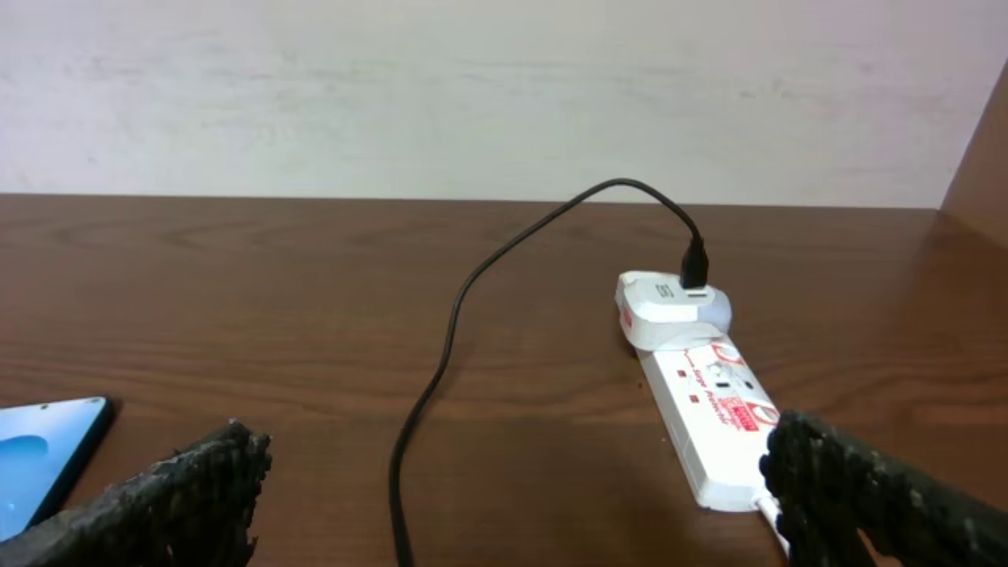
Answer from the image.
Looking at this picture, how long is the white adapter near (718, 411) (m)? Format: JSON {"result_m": 0.157}
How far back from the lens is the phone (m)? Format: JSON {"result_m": 0.295}
